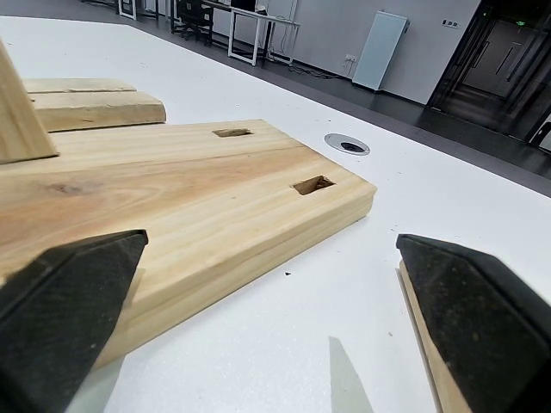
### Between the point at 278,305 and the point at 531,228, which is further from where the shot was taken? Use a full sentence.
Out of the point at 531,228 and the point at 278,305, the one further from the camera is the point at 531,228.

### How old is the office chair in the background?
I can't tell its age from the photo.

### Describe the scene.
Several pale wooden pieces lie on a white tabletop, the biggest with two rectangular slots cut into it. Two black gripper fingers reach in from the lower left and right. Behind the table is a room with a dark floor, light walls and some office furniture.

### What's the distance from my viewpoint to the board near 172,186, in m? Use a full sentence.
The board near 172,186 lies at roughly 0.143 m from the camera.

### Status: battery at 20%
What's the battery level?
The battery is at 20%.

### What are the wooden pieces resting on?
A white tabletop.

